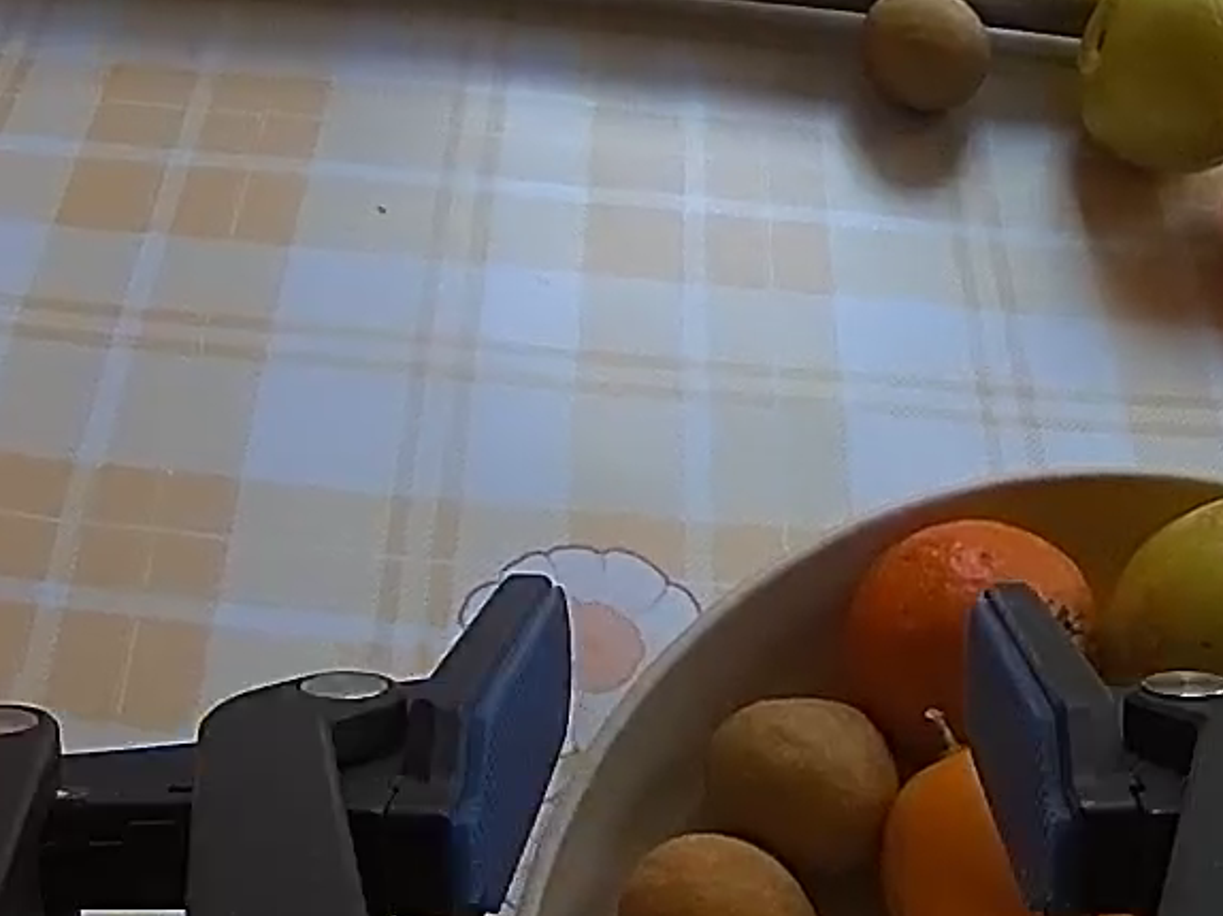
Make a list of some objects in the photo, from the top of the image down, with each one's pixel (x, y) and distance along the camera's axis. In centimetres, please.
- orange fruit: [904, 623]; 22.1 cm
- yellow fruit: [812, 782]; 20.6 cm

